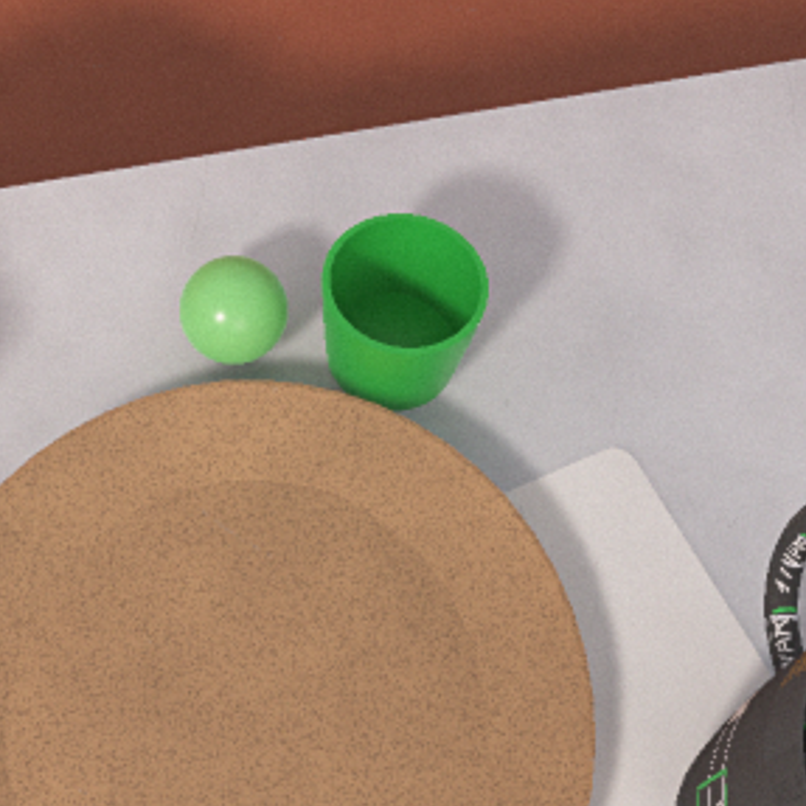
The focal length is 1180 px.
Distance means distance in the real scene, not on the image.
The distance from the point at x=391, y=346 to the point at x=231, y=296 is 6.1 centimeters.
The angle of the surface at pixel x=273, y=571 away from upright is 90 deg.
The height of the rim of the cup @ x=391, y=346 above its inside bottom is 4.4 centimeters.
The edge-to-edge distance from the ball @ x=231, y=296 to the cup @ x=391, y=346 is 1.3 centimeters.
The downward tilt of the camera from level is 63 deg.
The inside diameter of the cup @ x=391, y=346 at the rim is 5.2 centimeters.
